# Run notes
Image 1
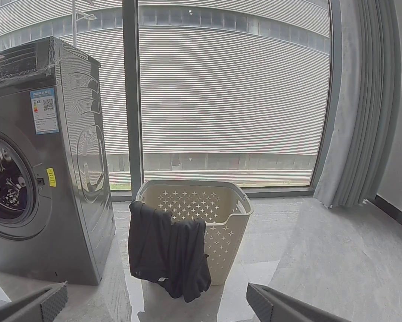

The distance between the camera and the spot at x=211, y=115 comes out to 1.284 m.
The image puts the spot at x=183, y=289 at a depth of 0.538 m.
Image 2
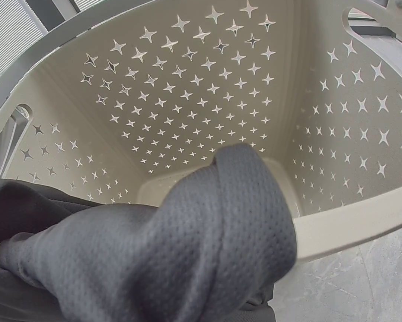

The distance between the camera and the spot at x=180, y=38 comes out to 0.216 m.
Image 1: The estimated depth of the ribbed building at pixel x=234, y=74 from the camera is 1.237 m.
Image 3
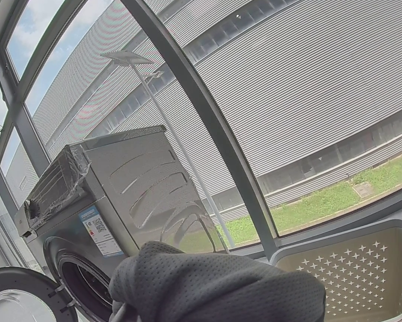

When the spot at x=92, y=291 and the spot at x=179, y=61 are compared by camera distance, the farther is the spot at x=179, y=61.
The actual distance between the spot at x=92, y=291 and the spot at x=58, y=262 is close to 0.211 m.
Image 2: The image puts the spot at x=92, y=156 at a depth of 0.277 m.
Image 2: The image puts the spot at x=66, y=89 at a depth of 0.215 m.
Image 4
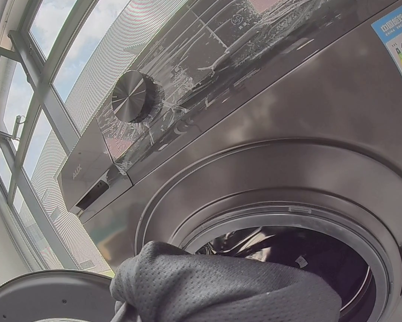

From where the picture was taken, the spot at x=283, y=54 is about 0.152 m away.
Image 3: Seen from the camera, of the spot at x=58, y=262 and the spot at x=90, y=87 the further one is the spot at x=90, y=87.
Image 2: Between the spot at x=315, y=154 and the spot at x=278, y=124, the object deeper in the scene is the spot at x=278, y=124.
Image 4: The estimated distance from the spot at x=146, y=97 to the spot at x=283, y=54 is 0.132 m.
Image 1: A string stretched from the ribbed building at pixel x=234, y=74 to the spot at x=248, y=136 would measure 0.429 m.
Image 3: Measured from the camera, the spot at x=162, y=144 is 0.605 m away.
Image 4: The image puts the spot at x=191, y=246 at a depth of 0.241 m.
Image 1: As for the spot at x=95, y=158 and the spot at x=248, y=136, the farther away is the spot at x=248, y=136.
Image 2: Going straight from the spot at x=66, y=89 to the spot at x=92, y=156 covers 0.112 m.
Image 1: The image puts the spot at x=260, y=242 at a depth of 0.964 m.
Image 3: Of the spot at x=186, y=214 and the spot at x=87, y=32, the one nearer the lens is the spot at x=186, y=214.
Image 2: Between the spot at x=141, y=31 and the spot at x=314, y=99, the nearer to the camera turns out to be the spot at x=141, y=31.
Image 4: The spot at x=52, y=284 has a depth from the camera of 0.209 m.
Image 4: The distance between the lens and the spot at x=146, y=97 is 0.193 m.
